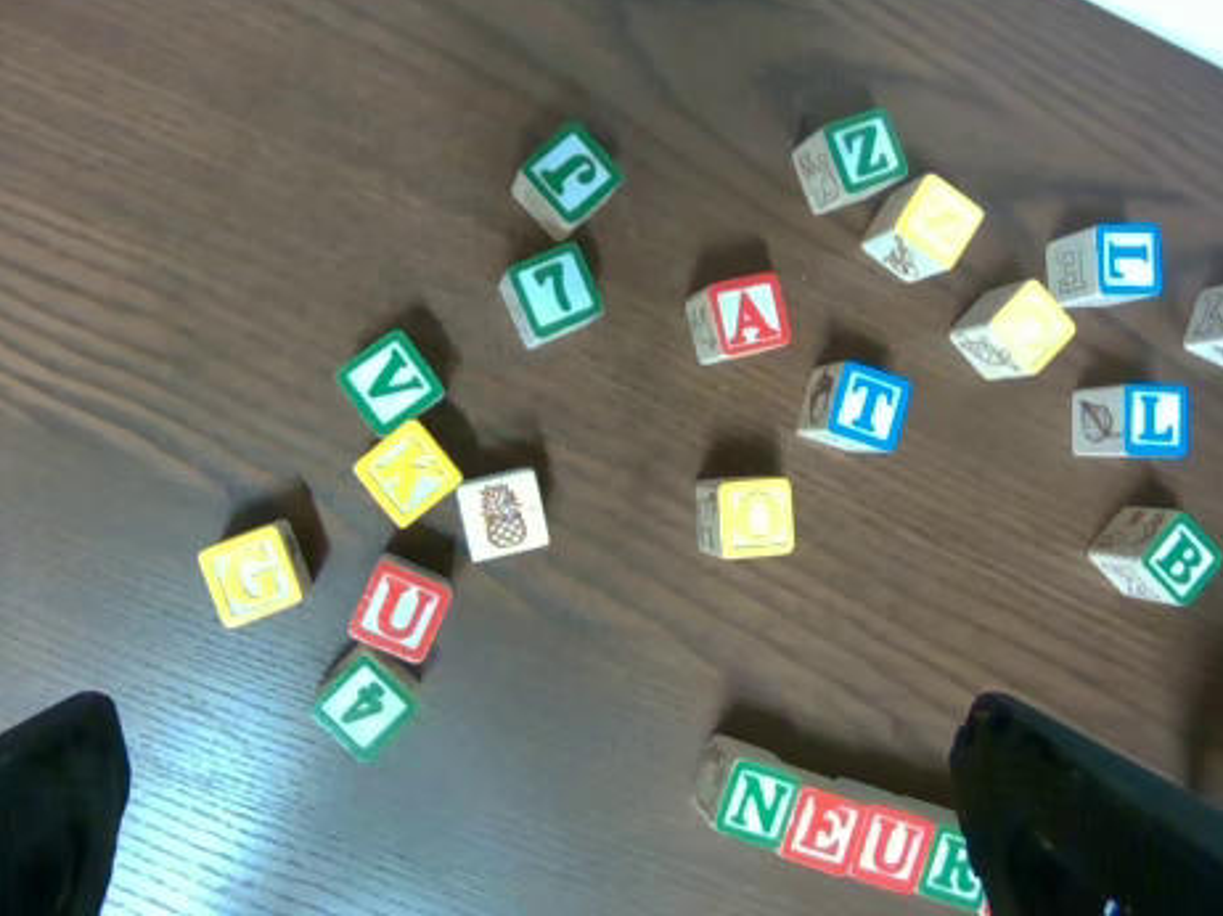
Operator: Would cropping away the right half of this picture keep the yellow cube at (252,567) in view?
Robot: yes
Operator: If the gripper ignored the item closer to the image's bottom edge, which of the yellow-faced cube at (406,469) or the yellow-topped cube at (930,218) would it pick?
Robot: the yellow-topped cube
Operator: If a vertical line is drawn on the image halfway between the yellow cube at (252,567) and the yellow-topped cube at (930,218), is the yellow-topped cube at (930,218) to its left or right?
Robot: right
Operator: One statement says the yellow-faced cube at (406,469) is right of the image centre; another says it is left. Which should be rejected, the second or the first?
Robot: the first
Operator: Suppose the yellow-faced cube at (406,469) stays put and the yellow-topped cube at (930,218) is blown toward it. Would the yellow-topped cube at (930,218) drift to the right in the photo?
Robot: no
